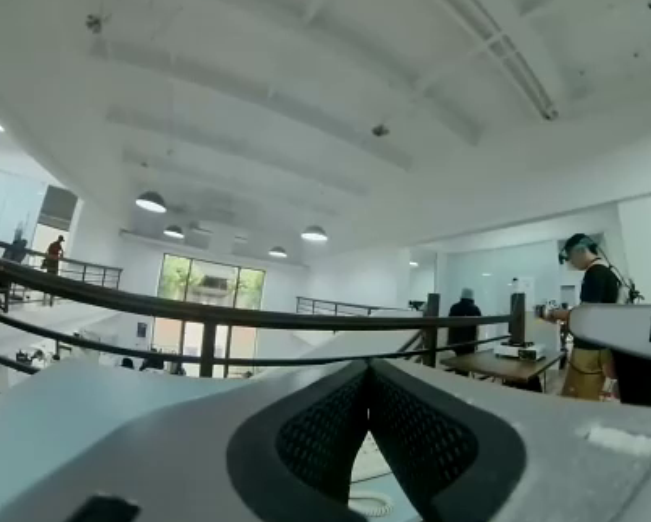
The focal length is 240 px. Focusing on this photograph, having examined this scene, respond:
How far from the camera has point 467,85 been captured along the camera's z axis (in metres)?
2.175

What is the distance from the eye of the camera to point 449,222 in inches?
134.77

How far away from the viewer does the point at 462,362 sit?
1476 millimetres

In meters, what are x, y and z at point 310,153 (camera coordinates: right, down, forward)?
(-0.335, -2.018, 4.375)

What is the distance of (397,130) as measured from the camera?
133.21 inches

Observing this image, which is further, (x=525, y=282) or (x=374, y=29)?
(x=525, y=282)

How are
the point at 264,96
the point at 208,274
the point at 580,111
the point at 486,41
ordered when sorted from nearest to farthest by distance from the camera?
1. the point at 486,41
2. the point at 580,111
3. the point at 264,96
4. the point at 208,274

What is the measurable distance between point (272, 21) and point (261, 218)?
17.754 ft

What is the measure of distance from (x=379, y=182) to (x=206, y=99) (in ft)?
12.000

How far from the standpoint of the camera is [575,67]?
1.224 meters

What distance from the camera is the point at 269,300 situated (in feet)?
24.793

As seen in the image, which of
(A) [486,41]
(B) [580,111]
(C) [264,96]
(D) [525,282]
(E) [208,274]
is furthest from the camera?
(E) [208,274]

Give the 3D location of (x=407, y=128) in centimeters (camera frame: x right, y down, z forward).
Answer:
(121.8, -204.6, 329.4)

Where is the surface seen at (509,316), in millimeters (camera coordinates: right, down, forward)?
(1976, 673, 2211)

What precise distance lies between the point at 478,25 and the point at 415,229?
3.150m

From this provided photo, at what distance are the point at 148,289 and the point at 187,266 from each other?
130.6 centimetres

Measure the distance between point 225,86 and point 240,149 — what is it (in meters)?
1.499

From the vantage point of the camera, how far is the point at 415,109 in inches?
112.18

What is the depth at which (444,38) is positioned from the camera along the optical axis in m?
1.704

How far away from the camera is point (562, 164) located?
191.2 centimetres

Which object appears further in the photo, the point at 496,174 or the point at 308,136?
the point at 308,136

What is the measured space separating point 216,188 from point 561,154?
6733 millimetres

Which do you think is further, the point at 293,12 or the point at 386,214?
the point at 386,214
